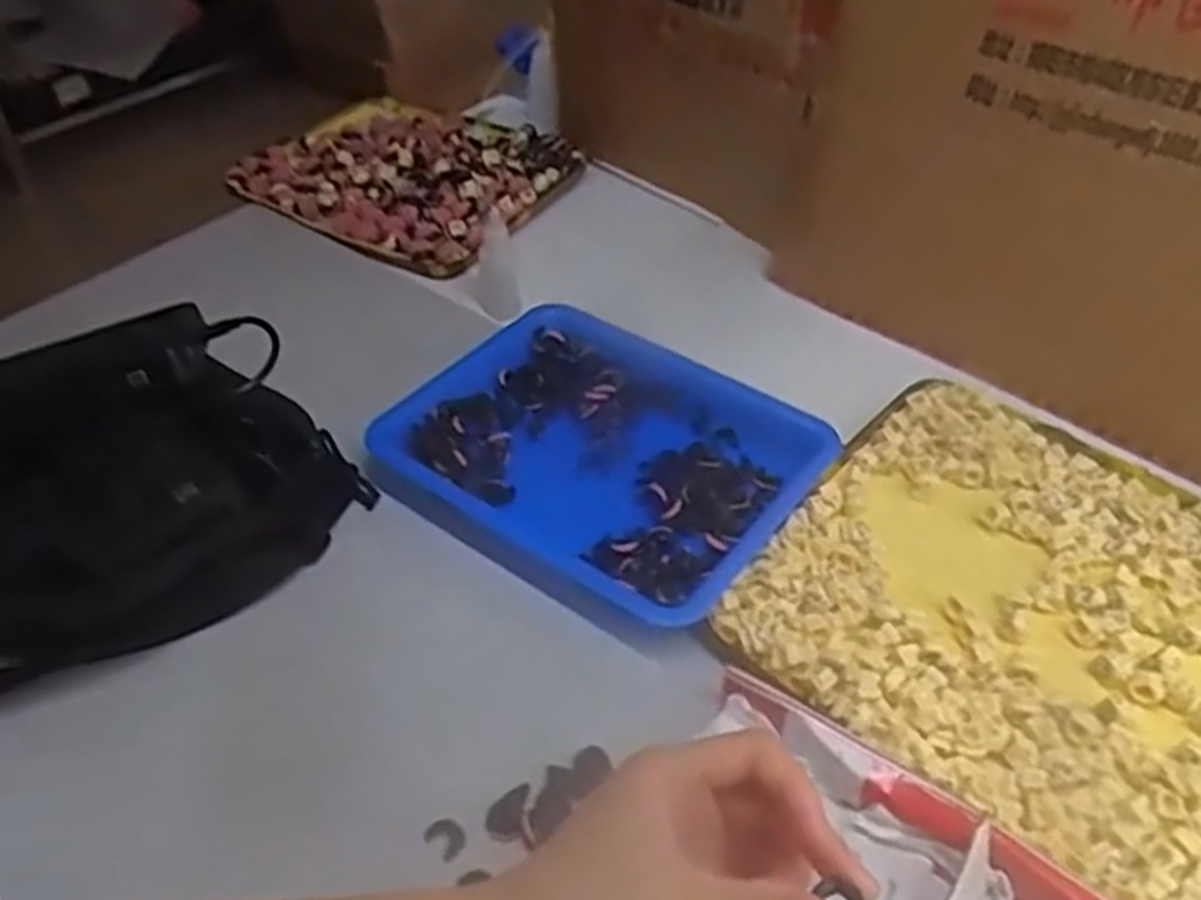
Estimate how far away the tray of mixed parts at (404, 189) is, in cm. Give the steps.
Edges: (226, 185), (585, 164)
Actual size ≈ 29.4 cm
Apparent size = √((585 - 226)² + (185 - 164)²) = 360 px
Focal length ≈ 960 px
Distance = focal length · actual size / apparent size = 960 · 29.4 / 360 = 78.4 cm
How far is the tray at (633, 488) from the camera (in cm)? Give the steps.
Edges: (457, 359), (768, 542)
Actual size ≈ 19.9 cm
Apparent size = √((768 - 457)² + (542 - 359)²) = 361 px
Distance = focal length · actual size / apparent size = 960 · 19.9 / 361 = 52.9 cm
